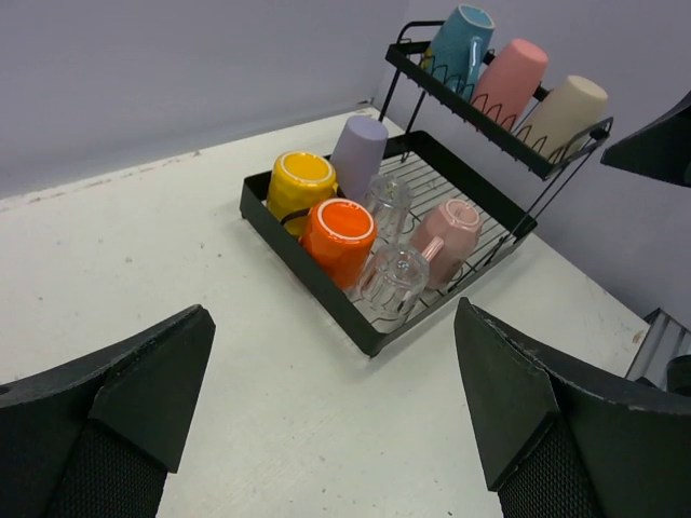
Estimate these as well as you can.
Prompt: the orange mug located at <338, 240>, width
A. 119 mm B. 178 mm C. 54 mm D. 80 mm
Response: D. 80 mm

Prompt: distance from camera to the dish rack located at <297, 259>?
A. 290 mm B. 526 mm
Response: B. 526 mm

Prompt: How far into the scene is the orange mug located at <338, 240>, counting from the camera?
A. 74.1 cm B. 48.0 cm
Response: B. 48.0 cm

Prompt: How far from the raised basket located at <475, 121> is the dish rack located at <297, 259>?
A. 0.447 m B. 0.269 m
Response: B. 0.269 m

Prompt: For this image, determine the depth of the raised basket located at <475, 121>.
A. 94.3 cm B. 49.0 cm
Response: B. 49.0 cm

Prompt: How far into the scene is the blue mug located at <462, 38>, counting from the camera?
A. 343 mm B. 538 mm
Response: B. 538 mm

